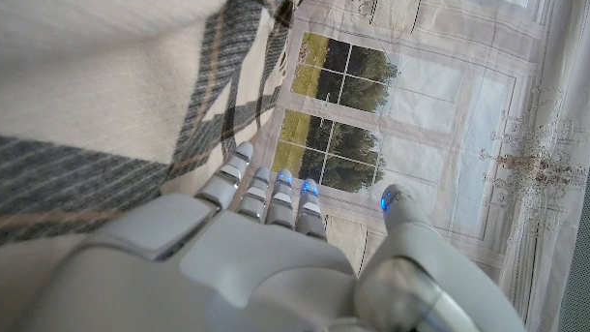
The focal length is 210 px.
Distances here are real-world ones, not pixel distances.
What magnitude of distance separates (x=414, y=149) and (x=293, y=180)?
1.025ft

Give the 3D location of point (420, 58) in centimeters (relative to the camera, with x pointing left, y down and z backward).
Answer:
(-31.8, -25.1, -54.4)

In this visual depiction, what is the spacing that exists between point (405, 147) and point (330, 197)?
22.3 centimetres

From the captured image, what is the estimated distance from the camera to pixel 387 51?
549mm

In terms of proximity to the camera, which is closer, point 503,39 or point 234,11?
point 234,11

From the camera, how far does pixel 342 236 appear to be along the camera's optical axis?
20.67 inches

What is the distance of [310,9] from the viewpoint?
1.851 feet

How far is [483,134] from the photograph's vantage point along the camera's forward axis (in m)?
0.535

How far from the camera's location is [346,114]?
1.791 feet

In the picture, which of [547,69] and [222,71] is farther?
[547,69]

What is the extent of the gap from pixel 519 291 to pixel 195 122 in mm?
785

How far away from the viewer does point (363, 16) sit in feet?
1.829

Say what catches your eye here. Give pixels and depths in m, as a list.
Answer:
- scarf (95, 89): 0.105 m

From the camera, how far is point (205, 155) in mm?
229

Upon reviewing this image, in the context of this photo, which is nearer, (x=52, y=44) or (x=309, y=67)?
(x=52, y=44)

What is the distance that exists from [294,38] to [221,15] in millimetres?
453

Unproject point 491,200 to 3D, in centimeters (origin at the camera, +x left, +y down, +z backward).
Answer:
(-50.0, 8.2, -52.7)

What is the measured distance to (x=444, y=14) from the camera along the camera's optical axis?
1.796ft
